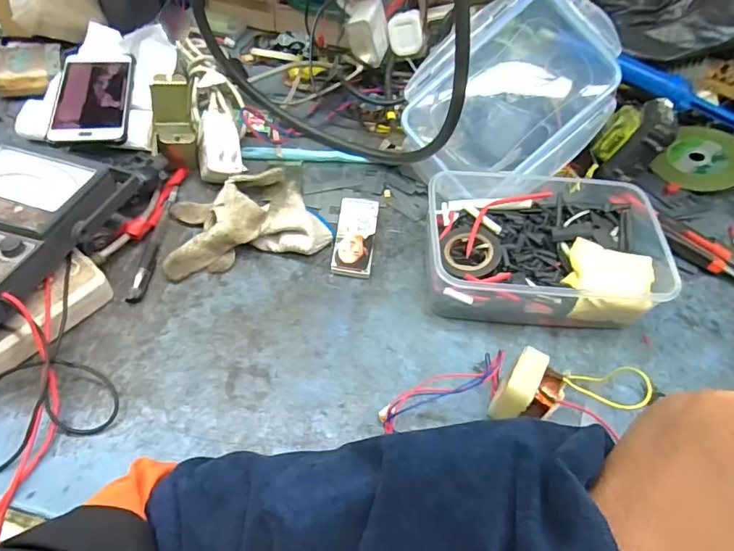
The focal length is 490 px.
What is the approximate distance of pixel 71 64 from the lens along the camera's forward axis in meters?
0.561

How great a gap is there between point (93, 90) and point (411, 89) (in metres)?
0.352

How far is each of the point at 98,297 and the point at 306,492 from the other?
281 mm

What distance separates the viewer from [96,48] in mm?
584

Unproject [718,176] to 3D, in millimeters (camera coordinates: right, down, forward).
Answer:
(392, -111, 572)

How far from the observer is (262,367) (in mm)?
409

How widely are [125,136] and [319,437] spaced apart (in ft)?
1.207

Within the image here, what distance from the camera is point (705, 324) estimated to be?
0.479m

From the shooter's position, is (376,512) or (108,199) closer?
(376,512)

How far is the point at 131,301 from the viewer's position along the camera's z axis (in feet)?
1.404

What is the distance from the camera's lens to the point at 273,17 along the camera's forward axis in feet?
2.239

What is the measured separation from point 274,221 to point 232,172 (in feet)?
0.273

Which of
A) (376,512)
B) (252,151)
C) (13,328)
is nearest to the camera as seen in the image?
(376,512)

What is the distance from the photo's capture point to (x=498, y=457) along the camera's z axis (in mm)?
208

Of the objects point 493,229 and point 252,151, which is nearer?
point 493,229

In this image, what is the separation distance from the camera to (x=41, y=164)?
0.417m

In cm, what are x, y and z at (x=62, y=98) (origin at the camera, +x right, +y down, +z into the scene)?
(-33.7, -19.6, 52.8)

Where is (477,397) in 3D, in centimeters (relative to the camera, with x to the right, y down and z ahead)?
(9.1, 10.1, 41.2)

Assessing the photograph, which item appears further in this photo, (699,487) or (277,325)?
(277,325)

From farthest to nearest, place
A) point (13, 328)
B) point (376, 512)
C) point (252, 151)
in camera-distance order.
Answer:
point (252, 151), point (13, 328), point (376, 512)

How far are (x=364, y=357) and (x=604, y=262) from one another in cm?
22.6

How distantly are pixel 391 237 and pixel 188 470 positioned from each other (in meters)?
0.309

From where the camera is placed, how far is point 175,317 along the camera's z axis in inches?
16.82
